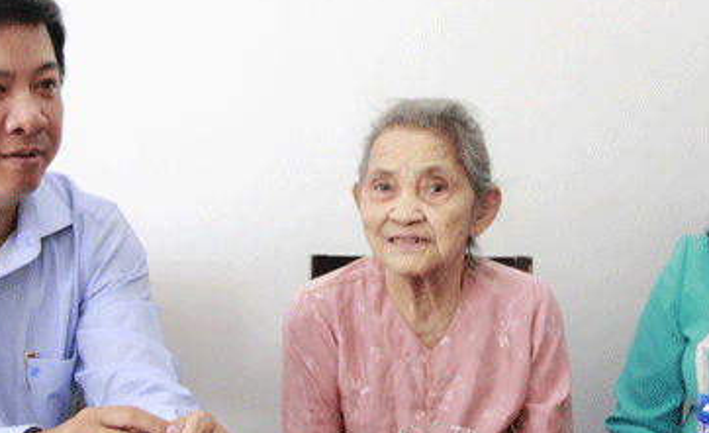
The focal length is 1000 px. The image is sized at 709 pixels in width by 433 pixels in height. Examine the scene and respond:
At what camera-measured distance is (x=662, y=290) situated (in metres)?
1.95

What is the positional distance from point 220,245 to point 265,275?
11 cm

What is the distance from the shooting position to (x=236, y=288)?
2141 millimetres

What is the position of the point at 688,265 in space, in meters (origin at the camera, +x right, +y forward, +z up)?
(0.65, 1.95, -0.10)

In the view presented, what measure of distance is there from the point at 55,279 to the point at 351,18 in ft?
2.84

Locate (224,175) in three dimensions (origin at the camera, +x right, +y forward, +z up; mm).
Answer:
(-273, 2107, 86)

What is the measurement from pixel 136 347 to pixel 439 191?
0.58 meters

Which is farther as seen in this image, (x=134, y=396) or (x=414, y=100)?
(x=414, y=100)

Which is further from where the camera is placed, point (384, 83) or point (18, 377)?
point (384, 83)

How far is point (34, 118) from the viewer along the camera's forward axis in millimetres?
1479

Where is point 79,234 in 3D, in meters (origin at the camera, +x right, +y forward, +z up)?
(-0.44, 1.61, -0.03)

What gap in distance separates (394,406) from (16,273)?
673 mm

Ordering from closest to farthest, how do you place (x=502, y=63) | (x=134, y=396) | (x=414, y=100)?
(x=134, y=396)
(x=414, y=100)
(x=502, y=63)

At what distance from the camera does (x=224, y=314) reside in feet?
7.02

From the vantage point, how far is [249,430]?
2161mm

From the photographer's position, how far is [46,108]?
1529mm

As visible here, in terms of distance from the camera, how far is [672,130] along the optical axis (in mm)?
2208

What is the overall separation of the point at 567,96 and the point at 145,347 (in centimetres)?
111

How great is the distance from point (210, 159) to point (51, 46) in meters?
0.58

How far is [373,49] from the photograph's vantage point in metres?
2.12

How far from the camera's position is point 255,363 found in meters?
2.16

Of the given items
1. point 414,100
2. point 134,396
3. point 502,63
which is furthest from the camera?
point 502,63

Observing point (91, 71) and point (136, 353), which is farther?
point (91, 71)
